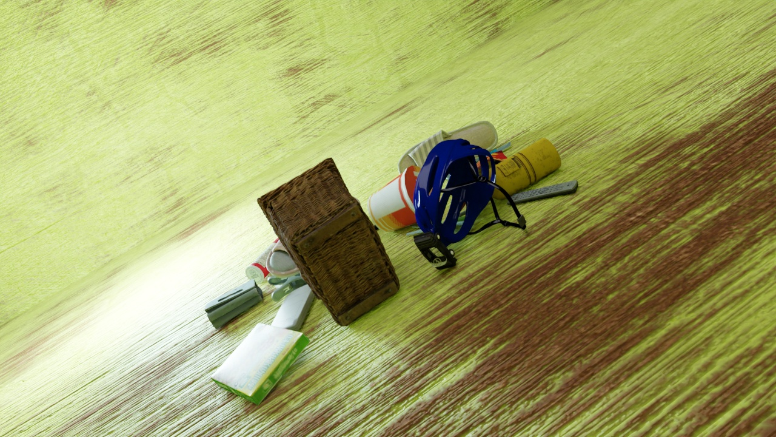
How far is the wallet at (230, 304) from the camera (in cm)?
129.1
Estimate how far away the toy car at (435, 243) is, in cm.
94.4
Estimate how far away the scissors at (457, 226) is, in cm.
114.5
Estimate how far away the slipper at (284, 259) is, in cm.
124.8
